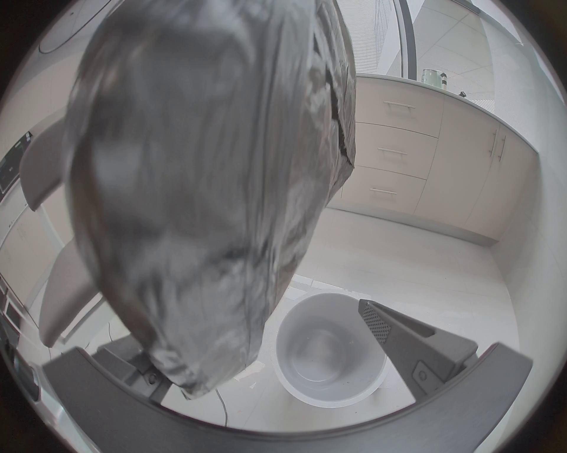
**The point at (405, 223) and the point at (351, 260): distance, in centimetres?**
approx. 51.6 cm

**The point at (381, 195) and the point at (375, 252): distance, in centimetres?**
approx. 32.5 cm

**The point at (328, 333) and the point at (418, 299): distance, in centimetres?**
approx. 42.3 cm

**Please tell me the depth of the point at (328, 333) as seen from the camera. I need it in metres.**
approx. 0.393 m

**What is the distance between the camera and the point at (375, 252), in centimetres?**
approx. 68.9 cm

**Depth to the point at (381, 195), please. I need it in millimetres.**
approx. 760 mm

